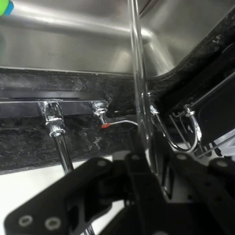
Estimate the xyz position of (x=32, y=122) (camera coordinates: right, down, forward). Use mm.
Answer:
(-164, 10, 453)

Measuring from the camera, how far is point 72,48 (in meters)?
0.449

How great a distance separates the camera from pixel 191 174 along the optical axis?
10.7 cm

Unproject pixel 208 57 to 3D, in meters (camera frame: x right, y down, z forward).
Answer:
(0.187, -0.123, 0.509)

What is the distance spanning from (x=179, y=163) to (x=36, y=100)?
1.041 ft

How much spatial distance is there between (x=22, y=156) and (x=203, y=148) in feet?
1.217

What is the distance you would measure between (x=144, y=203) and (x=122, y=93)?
0.433 metres

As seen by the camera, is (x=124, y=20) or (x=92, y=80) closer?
(x=92, y=80)

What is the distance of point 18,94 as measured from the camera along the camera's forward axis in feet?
1.249

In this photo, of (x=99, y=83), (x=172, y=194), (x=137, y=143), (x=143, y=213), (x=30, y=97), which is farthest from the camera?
(x=99, y=83)

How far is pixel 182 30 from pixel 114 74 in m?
0.182

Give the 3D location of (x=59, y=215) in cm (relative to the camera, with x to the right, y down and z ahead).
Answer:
(-2.1, 3.5, 8.6)

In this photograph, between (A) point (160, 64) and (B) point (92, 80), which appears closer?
(B) point (92, 80)

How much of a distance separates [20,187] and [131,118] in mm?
252

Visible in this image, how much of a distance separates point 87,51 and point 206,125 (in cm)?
29.0

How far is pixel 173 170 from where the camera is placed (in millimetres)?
125

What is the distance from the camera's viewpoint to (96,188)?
11.3cm

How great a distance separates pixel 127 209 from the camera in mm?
94

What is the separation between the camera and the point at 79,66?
0.432 meters

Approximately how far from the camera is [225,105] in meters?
0.485

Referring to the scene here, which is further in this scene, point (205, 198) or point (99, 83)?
point (99, 83)

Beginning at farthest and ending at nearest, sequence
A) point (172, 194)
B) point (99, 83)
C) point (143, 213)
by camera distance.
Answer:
1. point (99, 83)
2. point (172, 194)
3. point (143, 213)

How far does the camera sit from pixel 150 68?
21.18 inches
